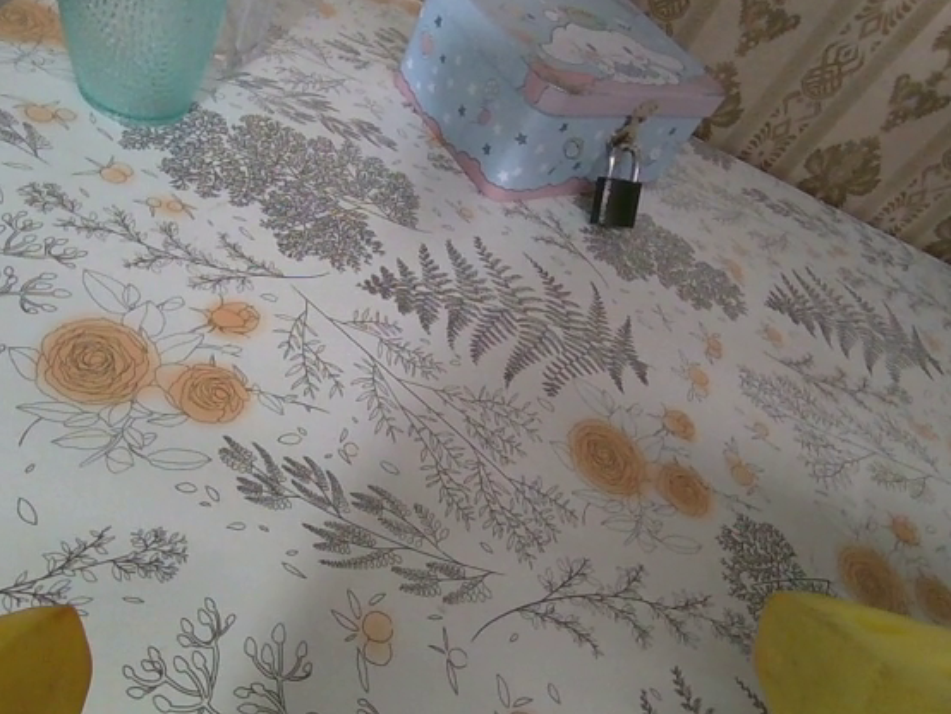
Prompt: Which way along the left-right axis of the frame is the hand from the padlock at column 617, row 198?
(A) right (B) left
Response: B

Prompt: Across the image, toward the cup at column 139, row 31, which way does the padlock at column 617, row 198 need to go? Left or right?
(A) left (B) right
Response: A

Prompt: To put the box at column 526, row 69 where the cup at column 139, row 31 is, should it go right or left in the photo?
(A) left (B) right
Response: A

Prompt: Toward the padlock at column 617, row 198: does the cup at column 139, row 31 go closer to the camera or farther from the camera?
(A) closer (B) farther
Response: B

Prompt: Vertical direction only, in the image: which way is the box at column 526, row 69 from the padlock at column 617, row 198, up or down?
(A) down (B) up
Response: B

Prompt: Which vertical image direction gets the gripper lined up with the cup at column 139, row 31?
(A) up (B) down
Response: A

